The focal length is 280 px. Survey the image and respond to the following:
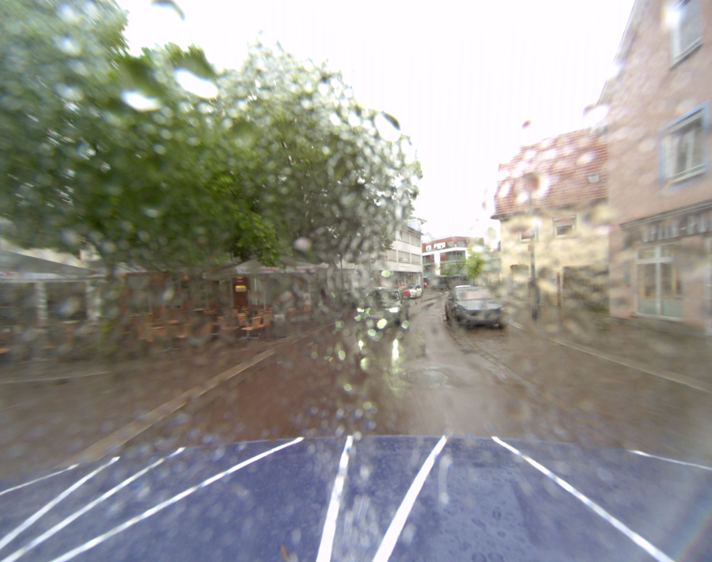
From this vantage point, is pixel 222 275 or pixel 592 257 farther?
pixel 592 257

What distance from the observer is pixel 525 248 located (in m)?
18.3

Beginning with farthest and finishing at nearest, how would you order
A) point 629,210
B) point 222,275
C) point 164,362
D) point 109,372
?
point 222,275
point 629,210
point 164,362
point 109,372

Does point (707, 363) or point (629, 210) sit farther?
point (629, 210)

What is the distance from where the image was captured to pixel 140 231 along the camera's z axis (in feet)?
21.3

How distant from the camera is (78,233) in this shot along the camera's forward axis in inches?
245

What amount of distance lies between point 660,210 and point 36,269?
16.9m

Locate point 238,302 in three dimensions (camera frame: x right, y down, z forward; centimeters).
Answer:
(-711, 134, 1672)

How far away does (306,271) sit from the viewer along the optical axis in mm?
12196

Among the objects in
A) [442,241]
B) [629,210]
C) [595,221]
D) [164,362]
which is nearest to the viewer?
[164,362]

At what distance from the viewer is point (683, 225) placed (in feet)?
22.2

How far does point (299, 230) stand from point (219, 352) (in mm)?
8453

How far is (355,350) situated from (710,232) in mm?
8484

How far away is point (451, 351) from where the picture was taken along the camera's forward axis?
7718mm

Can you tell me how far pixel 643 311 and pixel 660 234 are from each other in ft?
7.33

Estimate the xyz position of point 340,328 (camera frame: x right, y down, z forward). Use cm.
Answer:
(-64, 195, 1131)

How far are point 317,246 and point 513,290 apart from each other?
12846 mm

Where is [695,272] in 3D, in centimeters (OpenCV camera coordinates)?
(785, -17, 669)

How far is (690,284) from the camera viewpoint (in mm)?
6790

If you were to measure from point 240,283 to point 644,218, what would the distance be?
57.5ft

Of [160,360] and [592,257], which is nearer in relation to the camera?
[160,360]

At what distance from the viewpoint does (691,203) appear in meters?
6.83

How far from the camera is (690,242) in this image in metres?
6.80
